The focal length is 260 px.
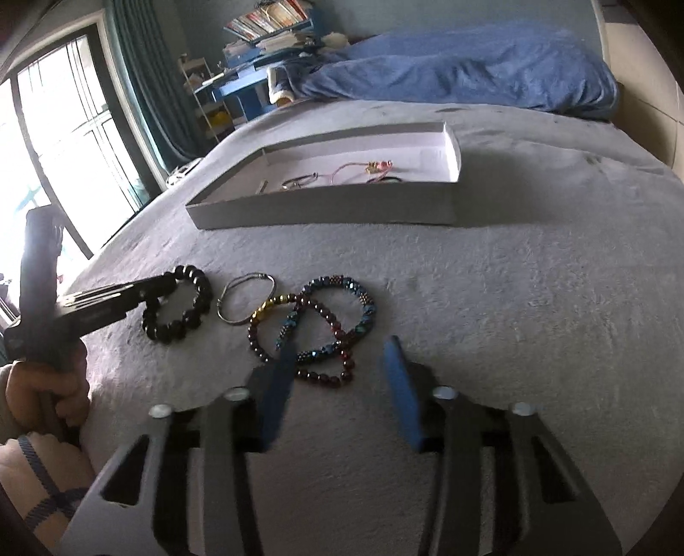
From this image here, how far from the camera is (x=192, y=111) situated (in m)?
1.57

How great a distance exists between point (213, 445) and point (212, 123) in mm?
2416

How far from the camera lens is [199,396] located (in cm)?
12.8

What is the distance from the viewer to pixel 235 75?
120.4 cm

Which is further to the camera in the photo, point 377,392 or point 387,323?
point 387,323

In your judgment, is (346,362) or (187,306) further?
(187,306)

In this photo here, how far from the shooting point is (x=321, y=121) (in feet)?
1.96

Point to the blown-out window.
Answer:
[56, 171]

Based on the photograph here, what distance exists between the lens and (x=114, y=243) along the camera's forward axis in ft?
1.18

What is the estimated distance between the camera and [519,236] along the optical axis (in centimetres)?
16.2

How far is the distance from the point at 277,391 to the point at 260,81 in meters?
1.77

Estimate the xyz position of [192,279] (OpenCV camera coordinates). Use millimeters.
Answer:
(-128, -1, 207)

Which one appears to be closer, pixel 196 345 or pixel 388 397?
pixel 388 397

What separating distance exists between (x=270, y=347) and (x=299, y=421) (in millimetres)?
50

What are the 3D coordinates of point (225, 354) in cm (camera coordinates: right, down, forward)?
(-7.0, 4.6, 14.8)

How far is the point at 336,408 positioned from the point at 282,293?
0.297ft

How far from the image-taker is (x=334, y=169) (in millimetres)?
314

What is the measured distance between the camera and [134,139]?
1.38 meters
